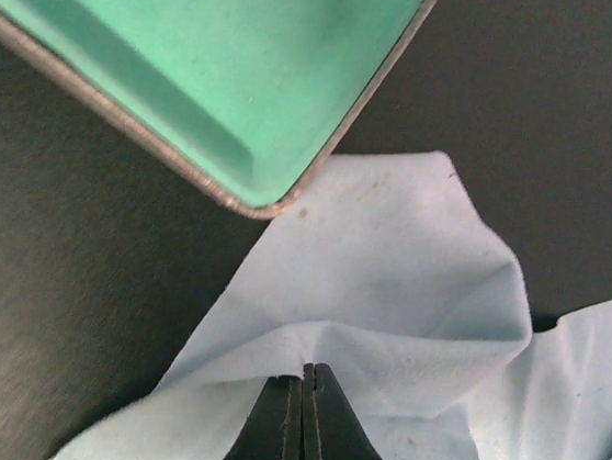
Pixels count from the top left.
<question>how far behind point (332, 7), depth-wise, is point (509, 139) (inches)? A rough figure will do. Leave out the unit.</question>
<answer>1</answer>
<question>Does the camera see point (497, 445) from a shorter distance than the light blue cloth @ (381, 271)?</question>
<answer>No</answer>
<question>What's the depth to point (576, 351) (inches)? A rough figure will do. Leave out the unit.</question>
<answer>6</answer>
